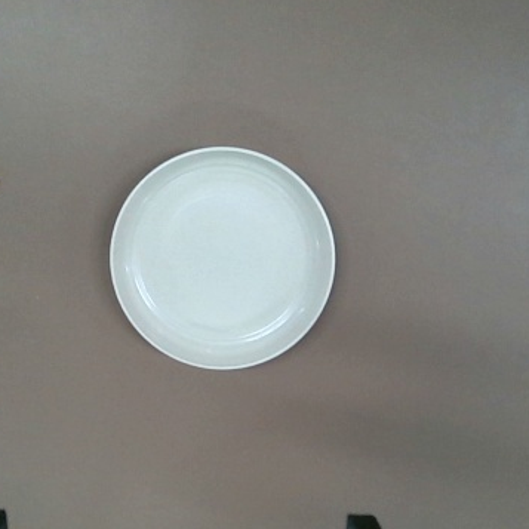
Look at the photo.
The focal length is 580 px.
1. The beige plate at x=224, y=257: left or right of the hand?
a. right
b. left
a
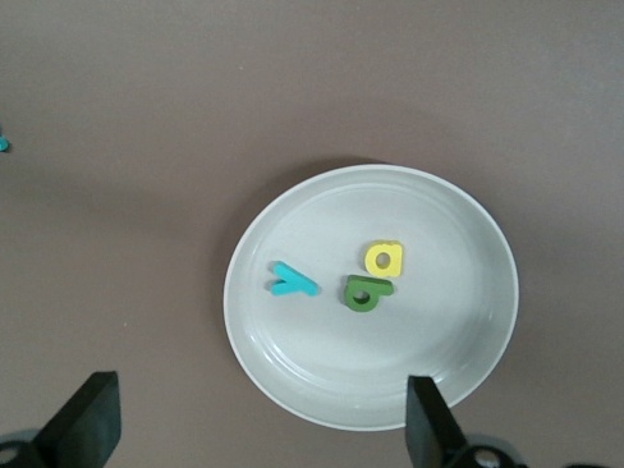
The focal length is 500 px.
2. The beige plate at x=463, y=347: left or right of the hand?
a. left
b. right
b
